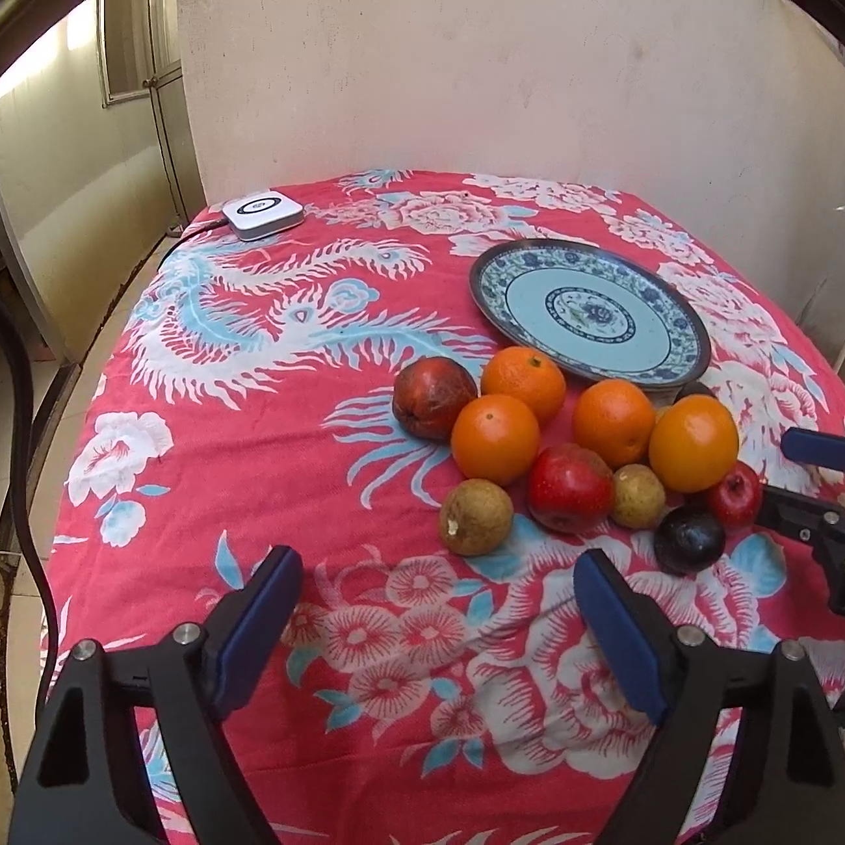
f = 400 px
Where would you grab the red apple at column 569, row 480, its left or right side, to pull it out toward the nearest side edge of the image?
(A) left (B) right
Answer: B
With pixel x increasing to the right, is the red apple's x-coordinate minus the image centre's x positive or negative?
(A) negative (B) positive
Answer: B
